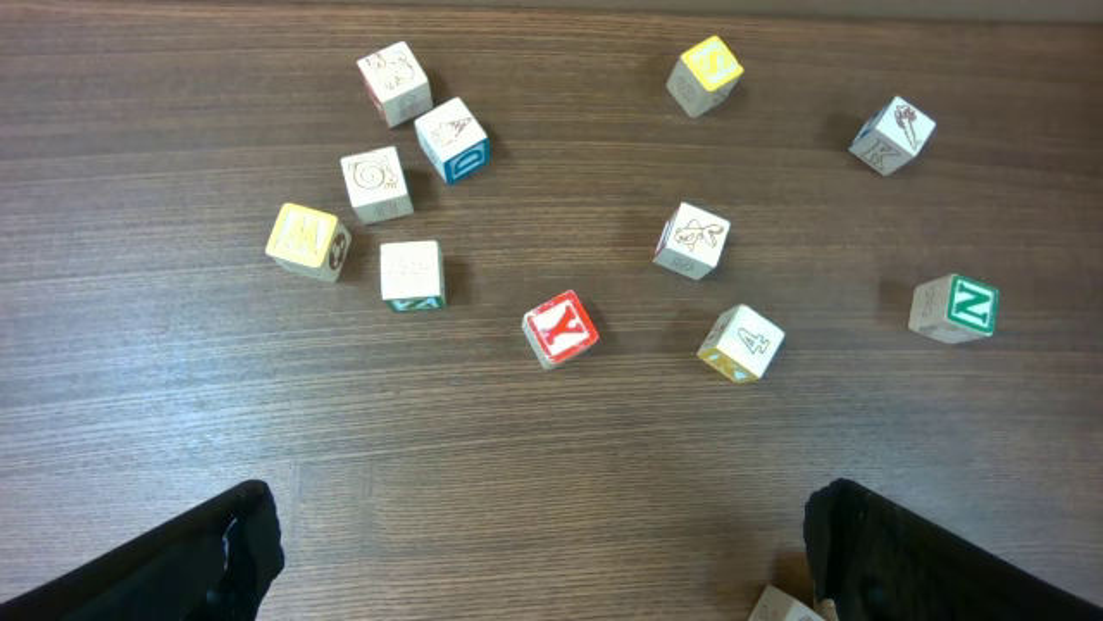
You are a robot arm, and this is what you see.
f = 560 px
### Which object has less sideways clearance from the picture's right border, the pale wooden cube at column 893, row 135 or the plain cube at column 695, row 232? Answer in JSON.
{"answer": "the pale wooden cube"}

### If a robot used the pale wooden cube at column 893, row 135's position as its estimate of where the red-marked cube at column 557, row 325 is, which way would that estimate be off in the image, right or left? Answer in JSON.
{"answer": "right"}

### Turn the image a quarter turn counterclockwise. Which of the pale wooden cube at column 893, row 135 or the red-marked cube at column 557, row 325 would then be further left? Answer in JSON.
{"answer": "the pale wooden cube"}

